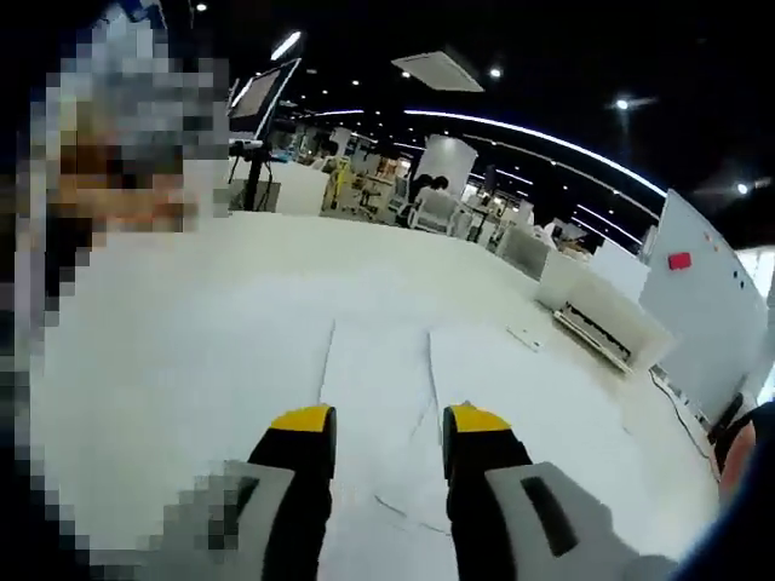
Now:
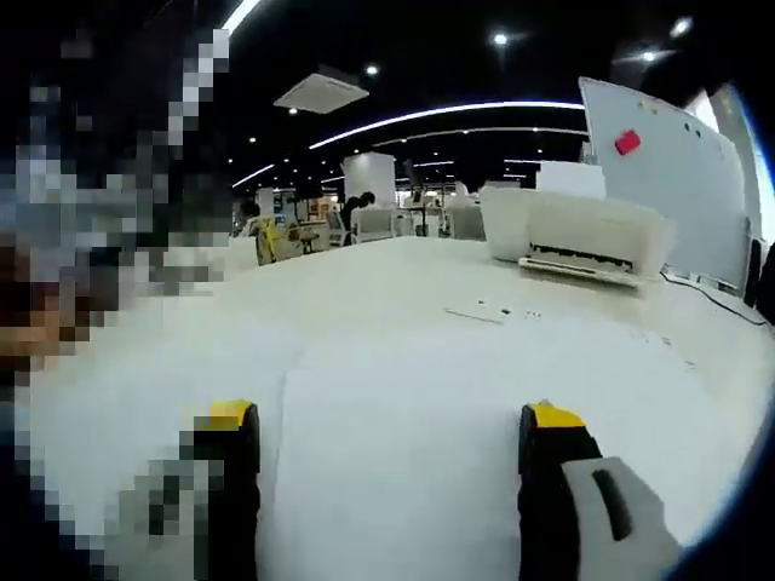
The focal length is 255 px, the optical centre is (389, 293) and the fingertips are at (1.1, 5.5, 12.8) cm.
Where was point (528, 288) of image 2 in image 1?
[552, 336]
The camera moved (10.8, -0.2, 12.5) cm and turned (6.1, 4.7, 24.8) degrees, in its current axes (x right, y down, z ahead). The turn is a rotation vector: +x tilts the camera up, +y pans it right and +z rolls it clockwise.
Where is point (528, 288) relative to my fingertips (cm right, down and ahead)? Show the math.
In image 1: (552, 336)
Lens distortion: too large to triangulate
Depth by eye ≈ 30.6 cm
Right of the camera ≈ 18.7 cm
Down from the camera ≈ -0.7 cm
Offset = (right, down, depth) - fingertips = (18.7, -0.7, 30.6) - (1.1, 5.5, 12.8) = (17.6, -6.2, 17.8) cm
Is that point where the fingertips would close? no
